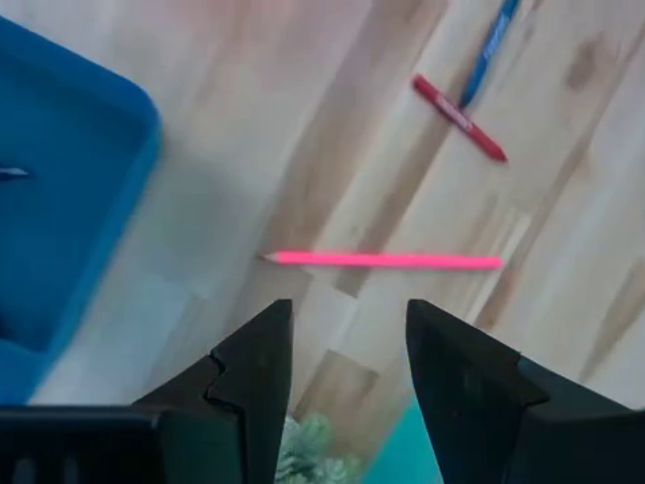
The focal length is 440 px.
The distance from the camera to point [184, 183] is twenty-eight centimetres.
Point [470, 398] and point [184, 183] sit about twenty-five centimetres from each other.
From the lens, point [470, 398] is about seven centimetres away.
